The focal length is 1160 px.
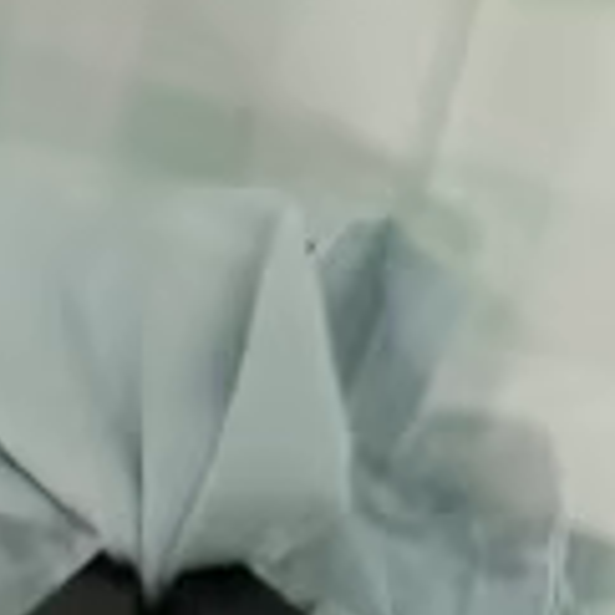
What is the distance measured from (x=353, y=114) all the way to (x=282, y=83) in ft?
0.069

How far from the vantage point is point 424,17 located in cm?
30.8

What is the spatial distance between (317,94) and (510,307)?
0.076m

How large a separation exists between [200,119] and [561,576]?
0.155 meters

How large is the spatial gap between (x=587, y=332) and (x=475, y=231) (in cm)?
3.8

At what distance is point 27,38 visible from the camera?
332 millimetres

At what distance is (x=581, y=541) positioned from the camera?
313 millimetres

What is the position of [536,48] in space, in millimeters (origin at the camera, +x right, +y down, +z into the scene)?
(56, -65, 303)

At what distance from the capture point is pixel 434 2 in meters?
0.307

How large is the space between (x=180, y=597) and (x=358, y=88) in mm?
178

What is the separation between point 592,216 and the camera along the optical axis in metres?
0.304

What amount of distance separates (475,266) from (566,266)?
0.022 metres

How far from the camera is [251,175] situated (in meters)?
0.322

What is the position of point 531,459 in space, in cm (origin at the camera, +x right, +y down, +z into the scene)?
(5.8, 4.0, 31.4)

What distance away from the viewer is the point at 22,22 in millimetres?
332

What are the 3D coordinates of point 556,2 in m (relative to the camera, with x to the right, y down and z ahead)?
(0.061, -0.075, 0.301)

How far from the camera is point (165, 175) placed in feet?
1.070

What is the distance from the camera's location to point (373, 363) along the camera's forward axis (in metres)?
0.311
